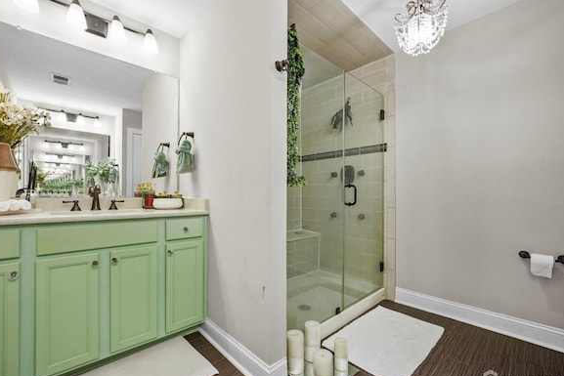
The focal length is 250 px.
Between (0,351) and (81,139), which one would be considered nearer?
(0,351)

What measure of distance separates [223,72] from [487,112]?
211 cm

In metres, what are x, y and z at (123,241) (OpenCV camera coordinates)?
(-0.96, 0.33, 1.47)

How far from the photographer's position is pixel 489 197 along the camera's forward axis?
6.79 feet

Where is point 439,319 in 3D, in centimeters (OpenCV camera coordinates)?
(134, 113, 216)

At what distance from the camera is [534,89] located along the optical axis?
189cm

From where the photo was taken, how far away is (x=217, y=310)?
1.74 metres

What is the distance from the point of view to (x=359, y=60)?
2.78 metres

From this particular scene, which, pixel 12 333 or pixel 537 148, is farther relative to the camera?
pixel 537 148

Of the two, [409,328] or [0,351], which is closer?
[0,351]

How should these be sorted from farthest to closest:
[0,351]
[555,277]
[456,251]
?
[456,251] > [555,277] > [0,351]

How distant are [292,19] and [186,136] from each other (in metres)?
1.32

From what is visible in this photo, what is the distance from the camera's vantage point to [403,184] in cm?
255

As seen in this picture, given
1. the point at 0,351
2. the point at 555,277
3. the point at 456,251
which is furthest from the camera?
the point at 456,251

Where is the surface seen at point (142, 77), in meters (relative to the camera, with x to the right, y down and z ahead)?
(-1.21, -0.95, 2.11)

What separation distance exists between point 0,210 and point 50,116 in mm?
799

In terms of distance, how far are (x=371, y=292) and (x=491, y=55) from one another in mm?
2298

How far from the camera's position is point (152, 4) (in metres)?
1.91

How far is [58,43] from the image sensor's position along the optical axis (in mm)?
1727

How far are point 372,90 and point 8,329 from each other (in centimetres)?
321

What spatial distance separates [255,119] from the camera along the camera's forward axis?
57.4 inches

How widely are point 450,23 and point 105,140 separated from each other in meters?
3.08

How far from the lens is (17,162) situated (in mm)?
1525
